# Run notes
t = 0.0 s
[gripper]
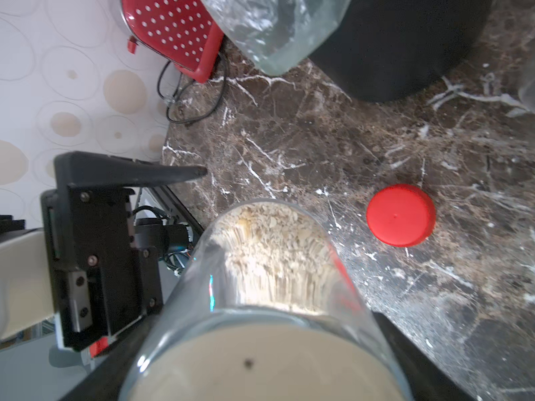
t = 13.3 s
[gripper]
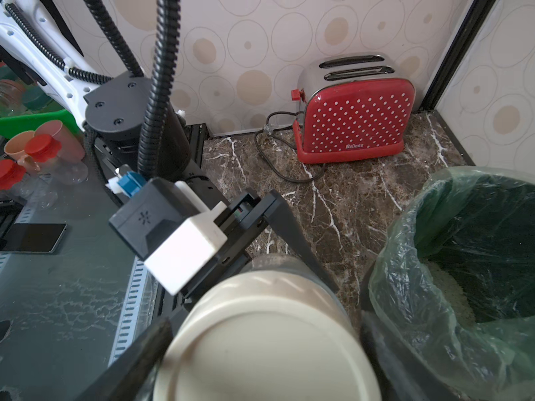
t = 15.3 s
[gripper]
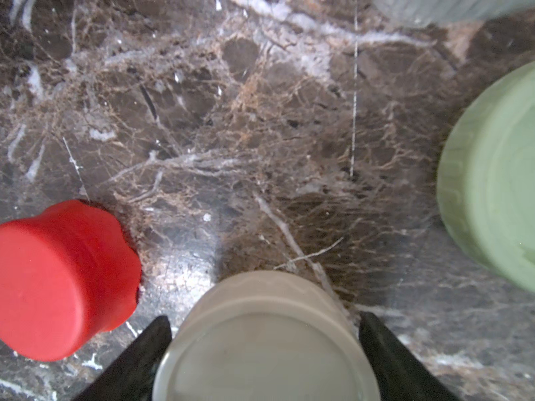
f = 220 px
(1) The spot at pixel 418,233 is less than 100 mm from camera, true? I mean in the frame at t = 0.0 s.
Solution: No
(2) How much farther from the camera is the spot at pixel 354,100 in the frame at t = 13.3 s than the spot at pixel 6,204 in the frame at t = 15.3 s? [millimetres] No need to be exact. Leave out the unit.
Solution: 350
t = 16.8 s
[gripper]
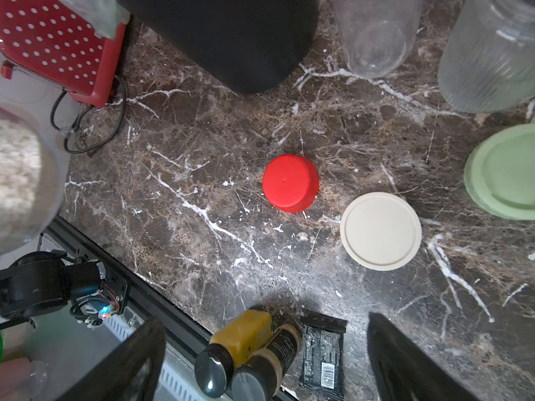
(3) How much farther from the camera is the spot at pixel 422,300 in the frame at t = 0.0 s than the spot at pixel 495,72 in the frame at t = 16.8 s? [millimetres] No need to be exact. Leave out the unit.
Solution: 117
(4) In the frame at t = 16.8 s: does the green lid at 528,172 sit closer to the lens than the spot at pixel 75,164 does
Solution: Yes
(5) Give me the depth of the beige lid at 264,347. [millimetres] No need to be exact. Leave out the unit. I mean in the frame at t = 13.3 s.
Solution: 75
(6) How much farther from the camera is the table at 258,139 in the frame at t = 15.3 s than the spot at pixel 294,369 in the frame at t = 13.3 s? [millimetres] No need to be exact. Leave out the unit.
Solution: 27
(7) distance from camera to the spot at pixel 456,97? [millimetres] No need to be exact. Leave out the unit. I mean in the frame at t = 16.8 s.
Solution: 202
